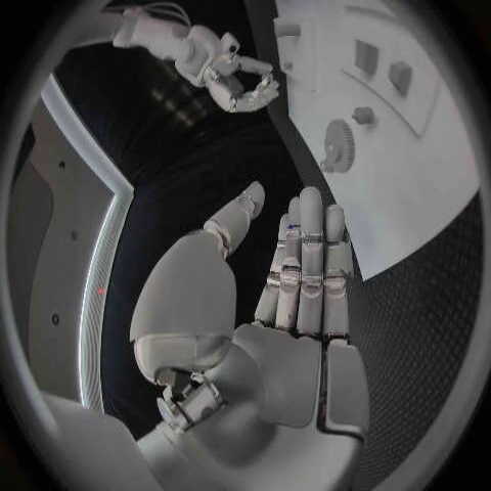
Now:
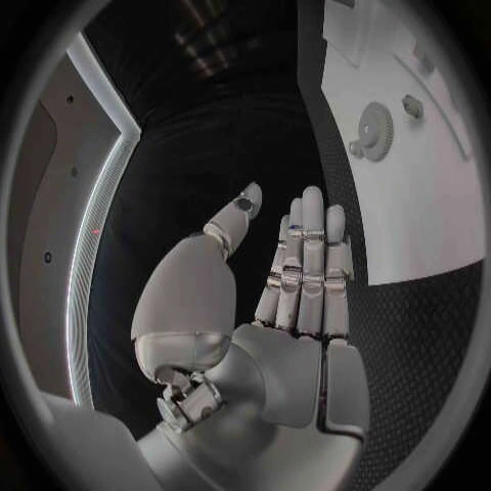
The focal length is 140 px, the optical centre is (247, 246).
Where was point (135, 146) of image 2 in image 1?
[130, 205]
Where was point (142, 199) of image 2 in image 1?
[143, 255]
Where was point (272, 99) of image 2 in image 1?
[250, 134]
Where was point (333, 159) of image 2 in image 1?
[312, 178]
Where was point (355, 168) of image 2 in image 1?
[330, 182]
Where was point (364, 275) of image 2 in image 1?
[358, 272]
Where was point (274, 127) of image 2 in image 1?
[256, 160]
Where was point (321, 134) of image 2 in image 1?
[297, 159]
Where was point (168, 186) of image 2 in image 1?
[166, 238]
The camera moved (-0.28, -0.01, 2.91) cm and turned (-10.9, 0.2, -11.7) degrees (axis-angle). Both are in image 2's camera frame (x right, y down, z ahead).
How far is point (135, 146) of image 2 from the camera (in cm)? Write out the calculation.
In image 1: (130, 205)
Lens distortion: too large to triangulate
Estimated depth ≈ 113.4 cm
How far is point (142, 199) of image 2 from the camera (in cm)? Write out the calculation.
In image 1: (143, 255)
Lens distortion: too large to triangulate
Estimated depth ≈ 91.1 cm
